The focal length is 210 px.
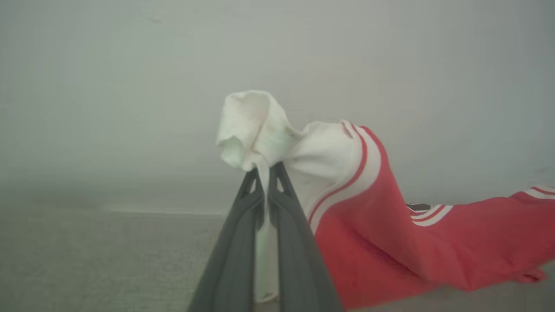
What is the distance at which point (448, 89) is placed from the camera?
306 mm

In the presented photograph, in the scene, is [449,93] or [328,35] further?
[449,93]

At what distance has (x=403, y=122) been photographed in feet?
1.089

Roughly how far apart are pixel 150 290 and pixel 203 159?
204mm

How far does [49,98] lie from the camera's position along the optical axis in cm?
27.7

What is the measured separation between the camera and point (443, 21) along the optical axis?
0.841 feet

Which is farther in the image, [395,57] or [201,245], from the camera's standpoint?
[395,57]

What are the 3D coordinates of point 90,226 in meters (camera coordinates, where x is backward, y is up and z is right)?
(-0.208, -0.079, -0.187)

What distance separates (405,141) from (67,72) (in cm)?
50.2

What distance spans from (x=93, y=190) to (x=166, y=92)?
0.782 ft

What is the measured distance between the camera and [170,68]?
0.880ft

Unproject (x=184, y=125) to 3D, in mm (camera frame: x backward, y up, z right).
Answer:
(-312, 35, -135)

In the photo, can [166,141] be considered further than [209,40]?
Yes

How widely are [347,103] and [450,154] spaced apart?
0.235m

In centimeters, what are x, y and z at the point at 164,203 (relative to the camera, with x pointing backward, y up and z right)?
(-37.5, -9.8, -19.8)

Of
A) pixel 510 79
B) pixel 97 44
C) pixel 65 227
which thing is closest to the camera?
pixel 65 227

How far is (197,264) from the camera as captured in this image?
0.640 feet

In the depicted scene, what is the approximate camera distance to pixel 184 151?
0.336 meters

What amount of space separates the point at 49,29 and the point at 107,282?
29.1cm

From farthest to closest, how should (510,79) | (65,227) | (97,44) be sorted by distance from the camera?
1. (510,79)
2. (97,44)
3. (65,227)

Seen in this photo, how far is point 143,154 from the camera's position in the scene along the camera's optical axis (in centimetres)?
33.5

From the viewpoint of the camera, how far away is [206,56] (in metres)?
0.263

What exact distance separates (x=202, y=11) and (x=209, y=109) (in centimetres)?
11.9
